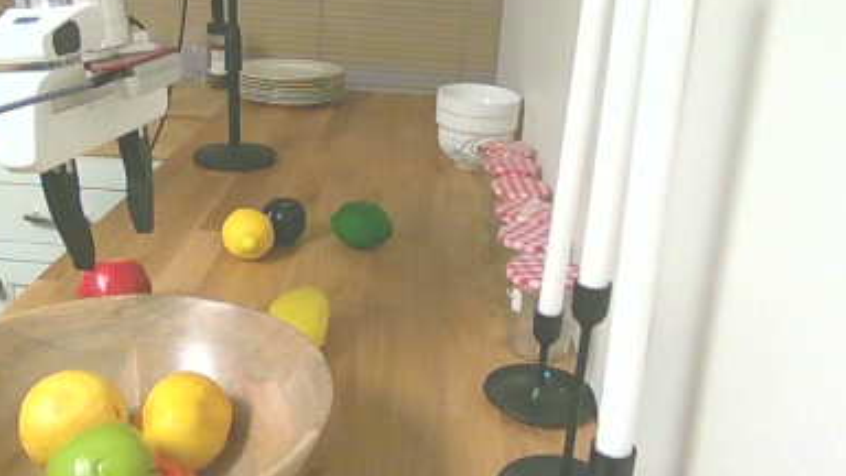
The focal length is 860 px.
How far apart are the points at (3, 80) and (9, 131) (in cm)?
3.7
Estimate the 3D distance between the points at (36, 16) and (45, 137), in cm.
9.3
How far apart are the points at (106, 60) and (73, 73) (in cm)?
3.5
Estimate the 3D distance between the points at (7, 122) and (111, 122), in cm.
10.3
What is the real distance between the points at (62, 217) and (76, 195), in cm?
2.3
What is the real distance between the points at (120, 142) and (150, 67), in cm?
7.3
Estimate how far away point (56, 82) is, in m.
0.652
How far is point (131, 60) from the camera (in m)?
0.746
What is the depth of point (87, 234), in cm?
70.2
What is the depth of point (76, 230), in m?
0.698
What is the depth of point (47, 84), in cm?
64.1
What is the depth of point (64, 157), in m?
0.674
